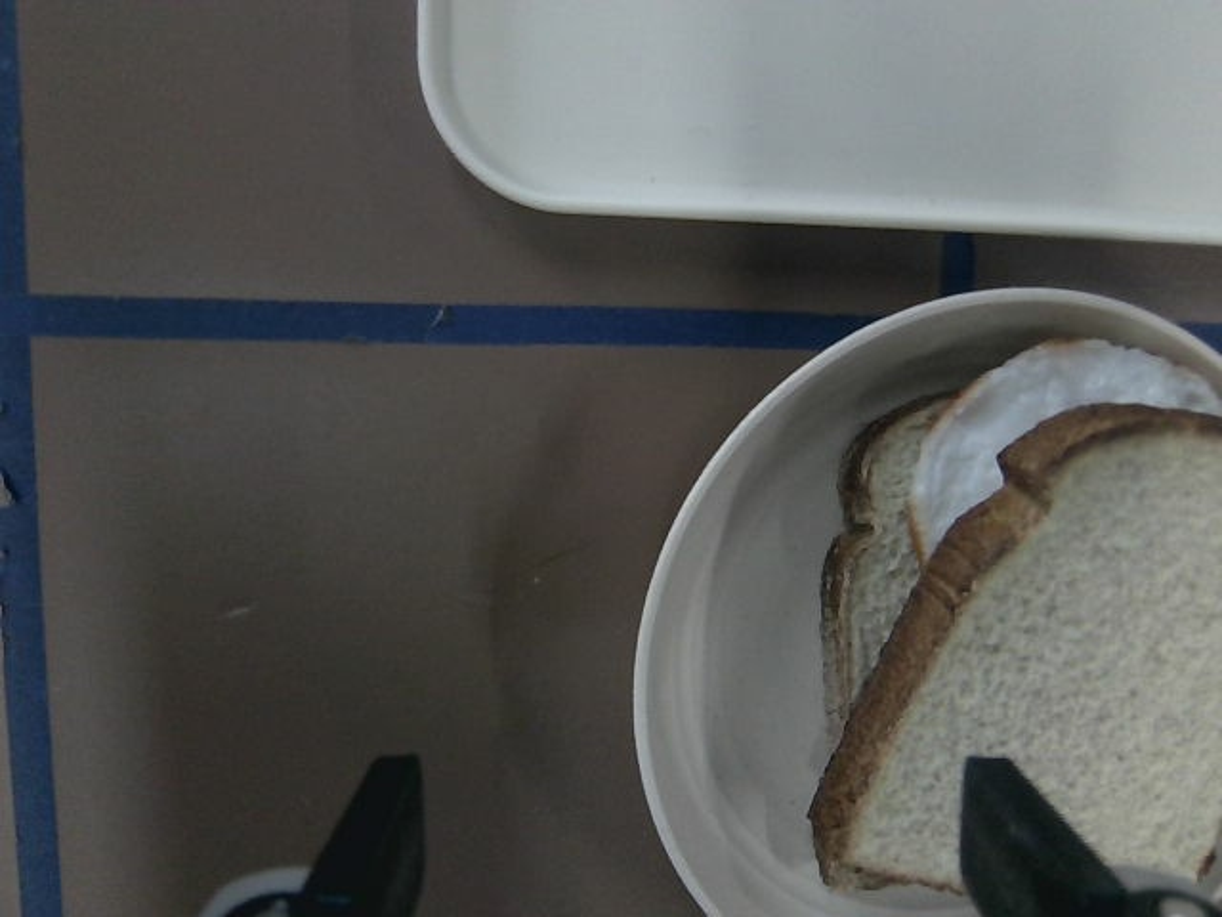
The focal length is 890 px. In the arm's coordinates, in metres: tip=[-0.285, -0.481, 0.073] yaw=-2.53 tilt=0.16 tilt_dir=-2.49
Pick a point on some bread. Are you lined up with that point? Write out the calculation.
Bread: at (871, 564)
Going straight down, the gripper lands at: (634, 681)
Error right in the picture: about 0.065 m
Error up in the picture: about 0.023 m
Picture right, in the arm's axes = (cos(yaw), sin(yaw)) = (cos(-2.53), sin(-2.53)) = (-0.819, -0.574)
Picture up, in the arm's axes = (-sin(yaw), cos(yaw)) = (0.574, -0.819)
Move = error right * picture right + error up * picture up = 0.065 * (-0.819, -0.574) + 0.023 * (0.574, -0.819) = (-0.040, -0.056) m
Goal = tip + move = (-0.285, -0.481) + (-0.040, -0.056) = (-0.325, -0.537) m
Distance to move = sqrt((-0.040)^2 + (-0.056)^2) = 0.069 m
Lined up (within 0.02 m)? 0.069 >= 0.02, so no
